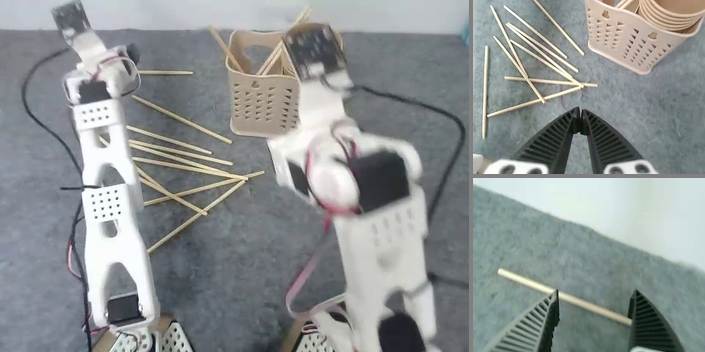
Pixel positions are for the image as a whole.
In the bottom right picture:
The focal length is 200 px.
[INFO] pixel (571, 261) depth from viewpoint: 238 millimeters
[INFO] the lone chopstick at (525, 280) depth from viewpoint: 212 millimeters
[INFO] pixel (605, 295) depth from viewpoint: 224 millimeters
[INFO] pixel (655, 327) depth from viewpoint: 93 millimeters
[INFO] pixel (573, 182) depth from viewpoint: 229 millimeters
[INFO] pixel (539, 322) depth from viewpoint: 96 millimeters
